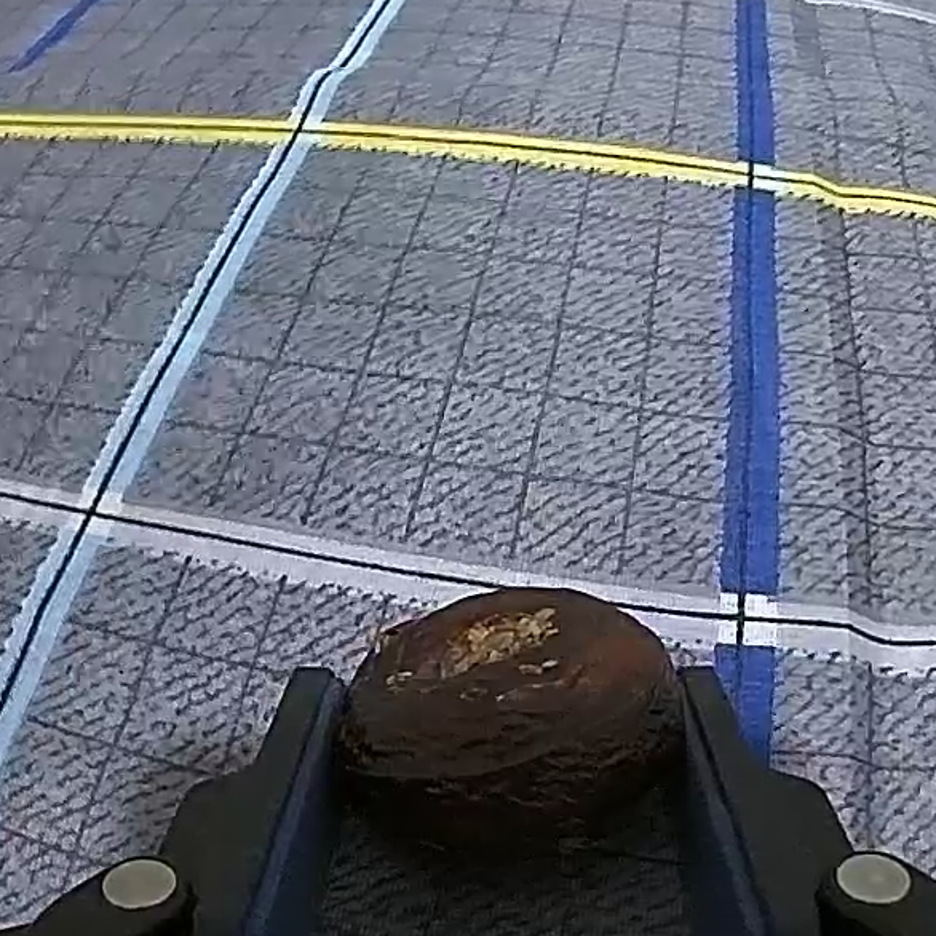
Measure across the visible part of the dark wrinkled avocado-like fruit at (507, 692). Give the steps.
Actual size ≈ 3.0 cm
Edges: (499, 592), (520, 856)
Size in the image = √((520 - 499)² + (856 - 592)²) = 265 px
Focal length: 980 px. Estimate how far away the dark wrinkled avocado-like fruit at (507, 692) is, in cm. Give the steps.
Depth = focal length × actual size / size in the image = 980 × 3.0 / 265 = 11.1 cm
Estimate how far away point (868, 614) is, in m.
0.138
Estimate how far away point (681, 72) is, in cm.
23.7
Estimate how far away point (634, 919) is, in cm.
11.1
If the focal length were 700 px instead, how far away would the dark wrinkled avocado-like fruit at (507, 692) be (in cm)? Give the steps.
Depth = focal length × actual size / size in the image = 700 × 3.0 / 265 = 7.9 cm
